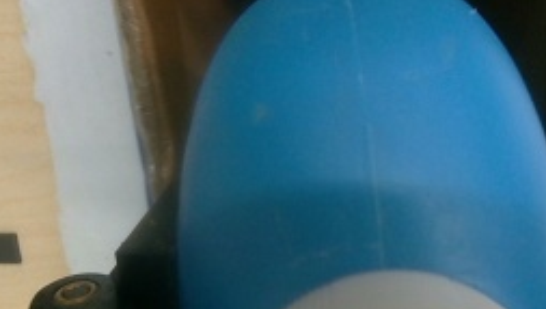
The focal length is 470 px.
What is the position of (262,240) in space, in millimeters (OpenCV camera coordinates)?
(-1, 12, 67)

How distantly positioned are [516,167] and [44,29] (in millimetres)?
269

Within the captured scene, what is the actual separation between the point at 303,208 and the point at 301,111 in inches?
0.59

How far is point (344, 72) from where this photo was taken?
73 millimetres

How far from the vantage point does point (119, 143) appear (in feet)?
0.908

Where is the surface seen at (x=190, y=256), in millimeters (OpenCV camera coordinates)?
(-13, 16, 73)

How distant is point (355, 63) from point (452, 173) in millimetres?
23

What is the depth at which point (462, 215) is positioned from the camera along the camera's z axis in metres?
0.065

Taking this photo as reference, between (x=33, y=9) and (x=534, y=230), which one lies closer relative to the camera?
(x=534, y=230)

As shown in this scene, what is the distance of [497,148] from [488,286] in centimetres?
2.1

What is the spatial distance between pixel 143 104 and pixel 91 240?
8.62 inches

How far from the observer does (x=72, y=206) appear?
289 mm

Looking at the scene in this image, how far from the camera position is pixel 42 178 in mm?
299

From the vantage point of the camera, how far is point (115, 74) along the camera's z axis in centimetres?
27.0

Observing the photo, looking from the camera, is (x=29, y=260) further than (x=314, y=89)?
Yes

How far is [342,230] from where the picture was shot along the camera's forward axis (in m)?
0.065

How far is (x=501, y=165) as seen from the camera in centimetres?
6.9

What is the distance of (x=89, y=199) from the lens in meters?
0.286

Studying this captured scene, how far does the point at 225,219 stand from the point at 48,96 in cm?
24.4

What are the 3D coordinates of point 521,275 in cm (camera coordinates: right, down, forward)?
(3.6, 1.8, 6.5)

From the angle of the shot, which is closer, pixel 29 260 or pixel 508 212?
pixel 508 212

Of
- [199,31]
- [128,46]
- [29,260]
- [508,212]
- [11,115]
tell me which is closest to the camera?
[508,212]

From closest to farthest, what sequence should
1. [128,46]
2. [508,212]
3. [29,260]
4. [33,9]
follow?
[508,212], [128,46], [33,9], [29,260]
